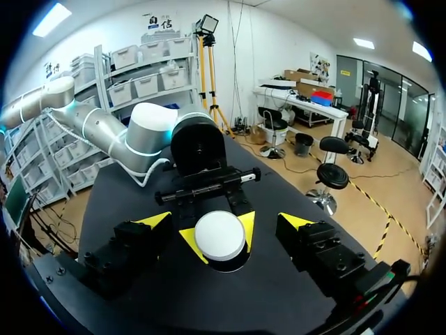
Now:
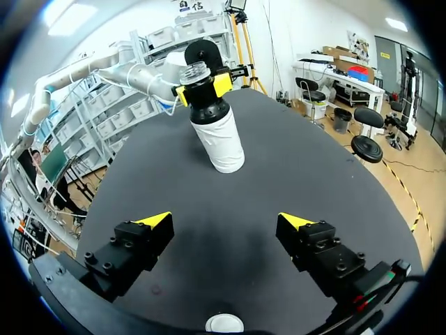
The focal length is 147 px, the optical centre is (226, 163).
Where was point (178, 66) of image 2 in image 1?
[147, 130]
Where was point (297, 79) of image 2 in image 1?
[260, 108]
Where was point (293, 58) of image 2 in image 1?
[254, 84]
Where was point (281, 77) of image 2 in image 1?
[241, 103]
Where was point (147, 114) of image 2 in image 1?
hidden
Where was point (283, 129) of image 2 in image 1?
[273, 205]
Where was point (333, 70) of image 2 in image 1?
[296, 96]
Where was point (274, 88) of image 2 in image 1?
[233, 115]
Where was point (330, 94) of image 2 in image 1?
[289, 118]
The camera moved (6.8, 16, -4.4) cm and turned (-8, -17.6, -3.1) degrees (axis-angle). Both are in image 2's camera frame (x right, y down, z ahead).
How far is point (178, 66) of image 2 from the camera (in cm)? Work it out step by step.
Same point in image 1: (147, 130)
Lens distortion: too large to triangulate
Depth ≈ 33.3 cm
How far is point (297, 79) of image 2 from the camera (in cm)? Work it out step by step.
Same point in image 1: (260, 108)
Lens distortion: too large to triangulate
Depth ≈ 131.2 cm
